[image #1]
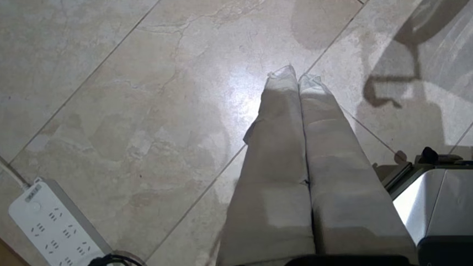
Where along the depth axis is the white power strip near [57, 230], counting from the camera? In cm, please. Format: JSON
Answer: {"estimate_cm": 70}
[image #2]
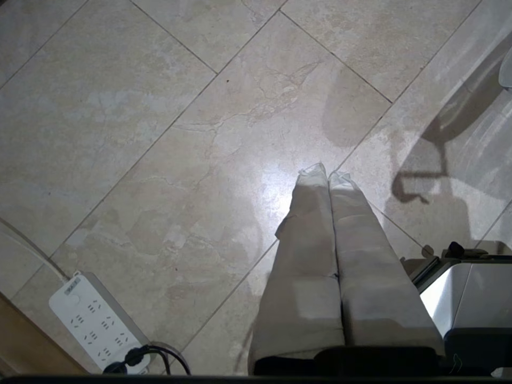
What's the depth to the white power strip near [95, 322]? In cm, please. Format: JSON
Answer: {"estimate_cm": 70}
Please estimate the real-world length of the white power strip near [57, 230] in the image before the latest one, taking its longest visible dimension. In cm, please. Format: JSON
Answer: {"estimate_cm": 19}
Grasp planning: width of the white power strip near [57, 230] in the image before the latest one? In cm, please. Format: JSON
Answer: {"estimate_cm": 11}
